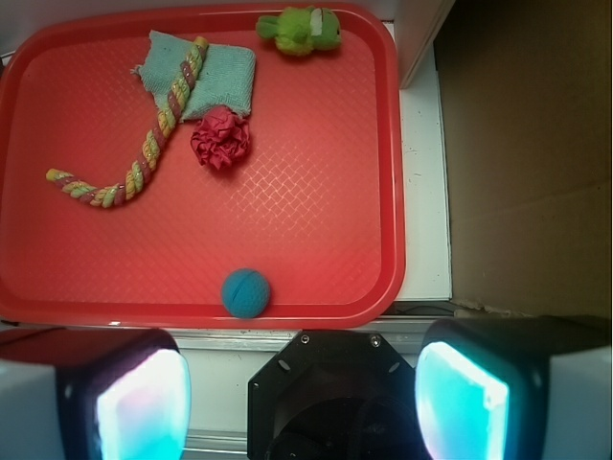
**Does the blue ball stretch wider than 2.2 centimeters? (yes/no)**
yes

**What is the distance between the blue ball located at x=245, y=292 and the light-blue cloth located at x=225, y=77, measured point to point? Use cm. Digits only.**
20.5

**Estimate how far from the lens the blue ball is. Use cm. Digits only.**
26.3

